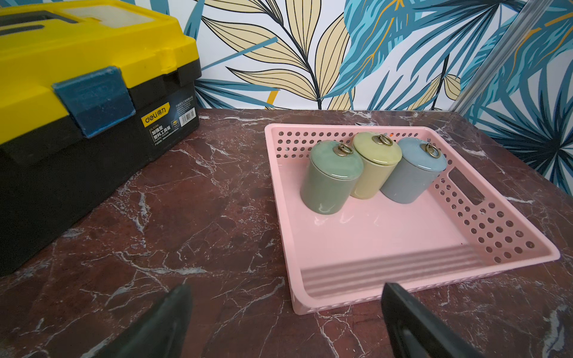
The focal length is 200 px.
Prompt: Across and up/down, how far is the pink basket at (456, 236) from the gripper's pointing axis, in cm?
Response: right by 29.1 centimetres; down by 14.9 centimetres

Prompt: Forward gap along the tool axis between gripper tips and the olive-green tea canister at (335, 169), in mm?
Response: 188 millimetres

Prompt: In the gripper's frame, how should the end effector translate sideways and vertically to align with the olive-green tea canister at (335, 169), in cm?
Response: right by 6.7 centimetres; down by 2.6 centimetres

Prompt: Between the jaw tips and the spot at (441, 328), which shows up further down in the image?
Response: the spot at (441, 328)

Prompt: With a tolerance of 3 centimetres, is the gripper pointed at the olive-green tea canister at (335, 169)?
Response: no

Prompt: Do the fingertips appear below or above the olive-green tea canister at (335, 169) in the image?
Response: below

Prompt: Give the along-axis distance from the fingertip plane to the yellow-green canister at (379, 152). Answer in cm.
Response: 23.0 centimetres

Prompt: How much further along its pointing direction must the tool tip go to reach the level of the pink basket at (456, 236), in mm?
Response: 200 millimetres

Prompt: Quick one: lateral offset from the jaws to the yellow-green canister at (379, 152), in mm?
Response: right by 144 millimetres

